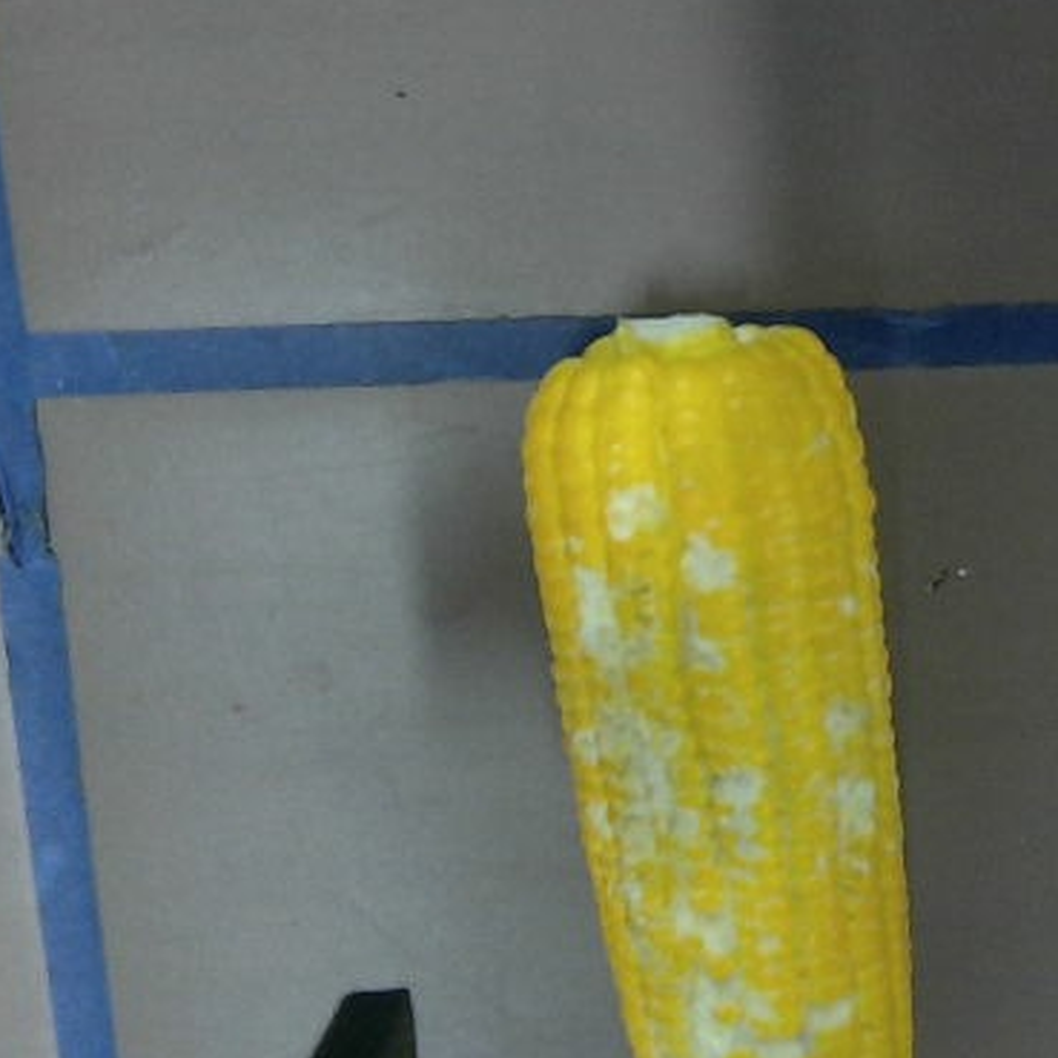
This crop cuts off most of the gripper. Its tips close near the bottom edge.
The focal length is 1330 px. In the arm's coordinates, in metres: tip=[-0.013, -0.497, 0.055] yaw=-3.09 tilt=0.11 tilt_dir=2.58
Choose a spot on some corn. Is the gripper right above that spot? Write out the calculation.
Corn: pixel (689, 457)
Where the gripper would land: (778, 912)
Offset right in the picture: about -0.011 m
Offset up in the picture: about 0.066 m
Picture right, in the arm's axes = (cos(yaw), sin(yaw)) = (cos(-3.09), sin(-3.09)) = (-0.999, -0.052)
Picture up, in the arm's axes = (-sin(yaw), cos(yaw)) = (0.052, -0.999)
Move = offset right * picture right + offset up * picture up = -0.011 * (-0.999, -0.052) + 0.066 * (0.052, -0.999) = (0.014, -0.065) m
Goal = tip + move = (-0.013, -0.497) + (0.014, -0.065) = (0.001, -0.562) m
Length of the move = sqrt(0.014^2 + (-0.065)^2) = 0.066 m
Lined up (within 0.02 m)? 0.066 >= 0.02, so no
